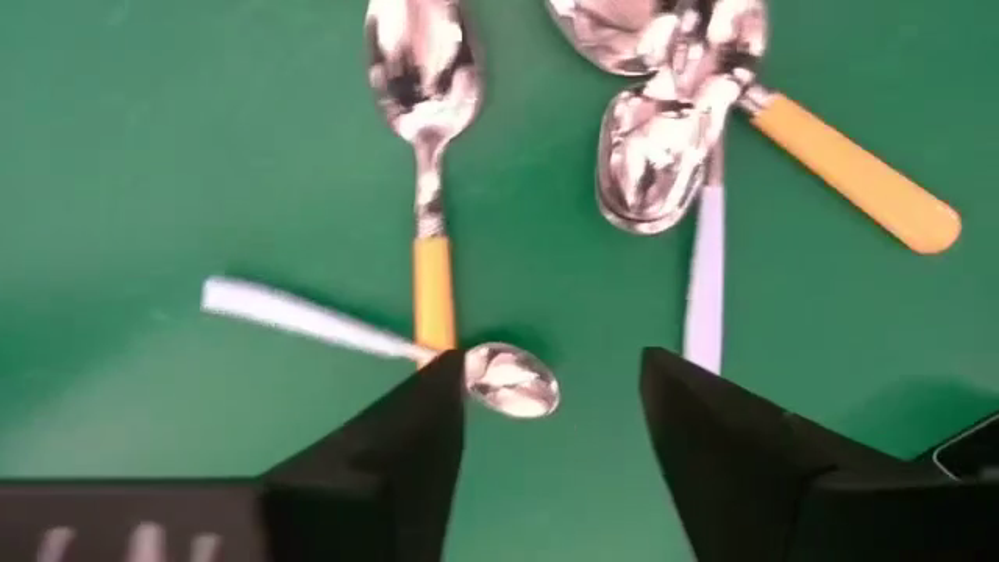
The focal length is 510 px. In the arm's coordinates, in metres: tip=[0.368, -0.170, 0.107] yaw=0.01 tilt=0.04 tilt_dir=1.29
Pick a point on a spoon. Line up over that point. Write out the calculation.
Spoon: at (511, 383)
Spot straight below the gripper: (526, 255)
Error right in the picture ≈ -0.006 m
Error up in the picture ≈ -0.050 m
Picture right, in the arm's axes = (cos(yaw), sin(yaw)) = (cos(0.01), sin(0.01)) = (1.000, 0.010)
Picture up, in the arm's axes = (-sin(yaw), cos(yaw)) = (-0.010, 1.000)
Move = error right · picture right + error up · picture up = -0.006 · (1.000, 0.010) + (-0.050) · (-0.010, 1.000) = (-0.005, -0.050) m
Target = tip + move = (0.368, -0.170) + (-0.005, -0.050) = (0.363, -0.220) m
Distance to move = √((-0.005)² + (-0.050)²) = 0.050 m
Already lined up (within 0.02 m)? 0.050 ≥ 0.02, so no
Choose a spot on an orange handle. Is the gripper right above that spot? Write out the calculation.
Orange handle: at (913, 216)
Spot straight below the gripper: (526, 255)
Error right in the picture ≈ 0.146 m
Error up in the picture ≈ 0.020 m
Picture right, in the arm's axes = (cos(yaw), sin(yaw)) = (cos(0.01), sin(0.01)) = (1.000, 0.010)
Picture up, in the arm's axes = (-sin(yaw), cos(yaw)) = (-0.010, 1.000)
Move = error right · picture right + error up · picture up = 0.146 · (1.000, 0.010) + 0.020 · (-0.010, 1.000) = (0.146, 0.021) m
Target = tip + move = (0.368, -0.170) + (0.146, 0.021) = (0.514, -0.149) m
Distance to move = √(0.146² + 0.021²) = 0.148 m
Lined up (within 0.02 m)? 0.148 ≥ 0.02, so no
